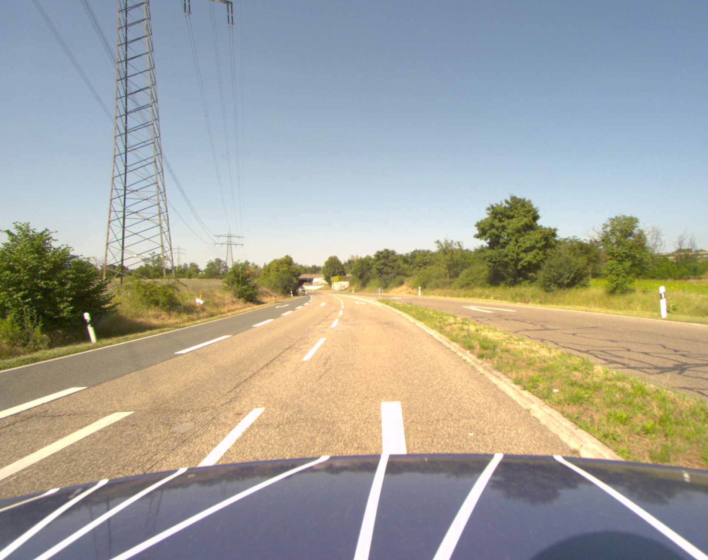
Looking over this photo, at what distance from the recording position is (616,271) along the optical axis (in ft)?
56.0

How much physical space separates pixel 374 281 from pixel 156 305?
5713 cm

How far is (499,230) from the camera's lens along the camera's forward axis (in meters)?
28.1

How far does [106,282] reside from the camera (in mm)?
14929

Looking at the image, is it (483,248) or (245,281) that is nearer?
(483,248)

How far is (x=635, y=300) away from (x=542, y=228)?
1302 cm

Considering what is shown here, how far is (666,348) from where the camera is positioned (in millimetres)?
7202

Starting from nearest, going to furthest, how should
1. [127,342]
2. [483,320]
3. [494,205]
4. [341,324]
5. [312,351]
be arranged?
[312,351] → [127,342] → [483,320] → [341,324] → [494,205]

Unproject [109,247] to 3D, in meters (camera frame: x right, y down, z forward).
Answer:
(-28.99, -3.81, 43.61)

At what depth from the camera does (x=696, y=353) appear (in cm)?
655

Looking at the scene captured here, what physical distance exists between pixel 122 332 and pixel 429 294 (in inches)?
1342

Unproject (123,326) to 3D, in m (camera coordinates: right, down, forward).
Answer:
(-10.22, 2.10, 16.22)

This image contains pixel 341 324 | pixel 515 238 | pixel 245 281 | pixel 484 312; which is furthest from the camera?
pixel 245 281

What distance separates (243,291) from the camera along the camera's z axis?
36.7 meters

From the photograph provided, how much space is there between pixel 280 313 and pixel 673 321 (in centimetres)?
2014

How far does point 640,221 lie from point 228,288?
34886 millimetres

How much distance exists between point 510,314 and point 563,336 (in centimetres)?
692

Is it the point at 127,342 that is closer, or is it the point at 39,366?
the point at 39,366

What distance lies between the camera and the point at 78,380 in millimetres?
7324

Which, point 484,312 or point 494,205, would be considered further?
point 494,205

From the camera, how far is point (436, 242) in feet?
142

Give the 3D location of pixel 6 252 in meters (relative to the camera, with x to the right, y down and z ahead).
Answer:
(-12.00, -0.94, 13.06)

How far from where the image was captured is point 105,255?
42760mm
